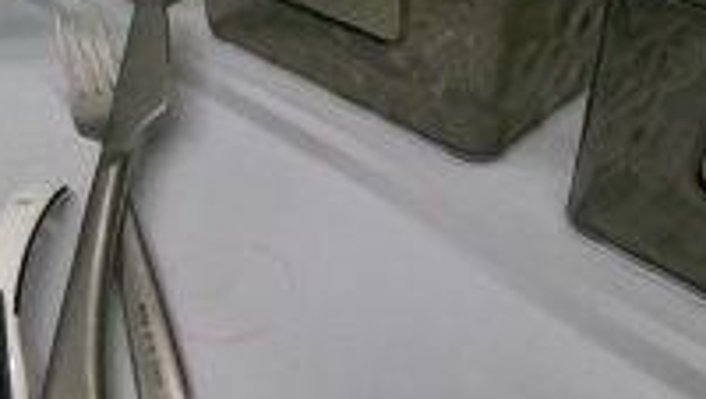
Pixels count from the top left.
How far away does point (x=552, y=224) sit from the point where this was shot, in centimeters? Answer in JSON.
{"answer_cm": 23.3}
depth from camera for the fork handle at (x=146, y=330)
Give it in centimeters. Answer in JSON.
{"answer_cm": 20.4}
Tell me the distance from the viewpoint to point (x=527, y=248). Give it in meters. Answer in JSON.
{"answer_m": 0.226}
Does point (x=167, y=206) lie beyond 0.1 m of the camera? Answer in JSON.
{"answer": true}
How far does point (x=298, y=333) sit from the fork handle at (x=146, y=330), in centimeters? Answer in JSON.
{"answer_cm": 4.2}
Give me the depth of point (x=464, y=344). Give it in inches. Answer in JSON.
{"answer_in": 7.9}
